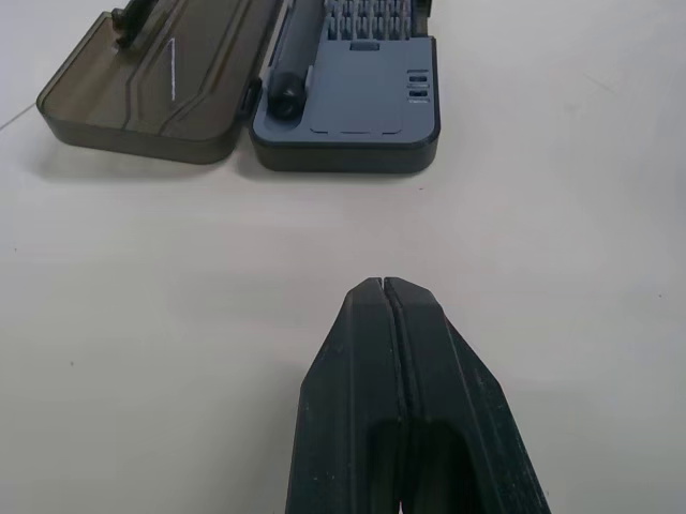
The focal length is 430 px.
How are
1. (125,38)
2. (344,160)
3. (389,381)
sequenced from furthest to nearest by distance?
(125,38), (344,160), (389,381)

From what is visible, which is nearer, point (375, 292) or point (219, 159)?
point (375, 292)

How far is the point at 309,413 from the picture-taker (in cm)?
6.0

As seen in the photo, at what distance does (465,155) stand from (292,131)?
0.241 feet

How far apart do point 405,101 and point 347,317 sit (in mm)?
134

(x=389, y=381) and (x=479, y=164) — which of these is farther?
(x=479, y=164)

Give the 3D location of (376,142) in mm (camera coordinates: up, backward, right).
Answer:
(46, -168, 14)

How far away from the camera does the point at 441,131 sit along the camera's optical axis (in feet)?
0.619

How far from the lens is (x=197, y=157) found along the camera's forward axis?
0.600 feet

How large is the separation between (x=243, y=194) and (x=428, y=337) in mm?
128

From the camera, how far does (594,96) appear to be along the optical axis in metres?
0.191

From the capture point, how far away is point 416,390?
0.199ft

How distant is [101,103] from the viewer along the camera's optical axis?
0.636 ft

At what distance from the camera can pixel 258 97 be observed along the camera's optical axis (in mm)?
189

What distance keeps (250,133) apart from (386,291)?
0.394 ft

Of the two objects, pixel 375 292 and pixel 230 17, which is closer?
pixel 375 292

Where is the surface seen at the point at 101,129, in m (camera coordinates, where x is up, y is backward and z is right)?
(0.055, -0.179, -0.102)

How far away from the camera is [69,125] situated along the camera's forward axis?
0.178m

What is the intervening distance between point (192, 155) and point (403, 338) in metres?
0.147

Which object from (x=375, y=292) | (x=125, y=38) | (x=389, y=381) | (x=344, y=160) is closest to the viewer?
(x=389, y=381)

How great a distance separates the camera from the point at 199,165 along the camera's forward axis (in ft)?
0.619

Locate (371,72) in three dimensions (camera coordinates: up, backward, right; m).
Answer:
(0.085, -0.192, 0.013)

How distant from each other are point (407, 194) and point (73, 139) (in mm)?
145
